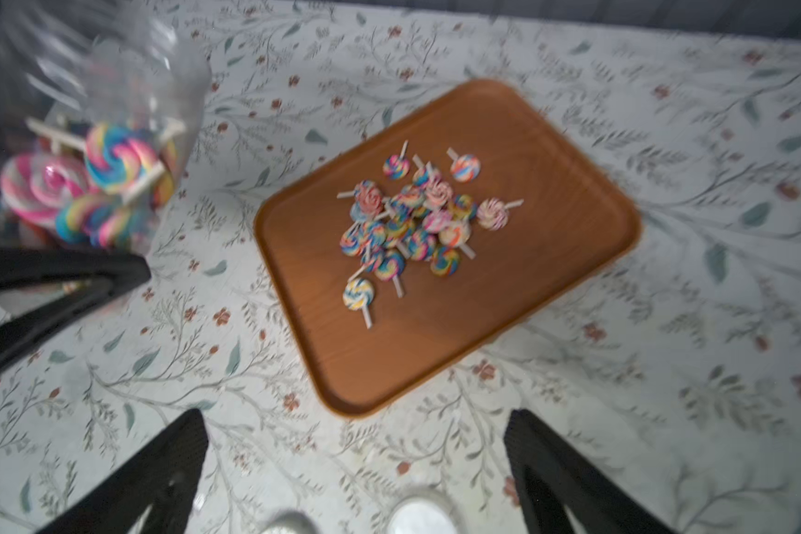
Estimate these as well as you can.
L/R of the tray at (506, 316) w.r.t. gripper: Right.
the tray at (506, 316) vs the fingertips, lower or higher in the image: Higher.
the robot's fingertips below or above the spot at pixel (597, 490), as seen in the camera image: Above.
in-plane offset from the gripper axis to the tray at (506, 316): 118 millimetres right / 71 millimetres down.
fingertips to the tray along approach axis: 145 millimetres.
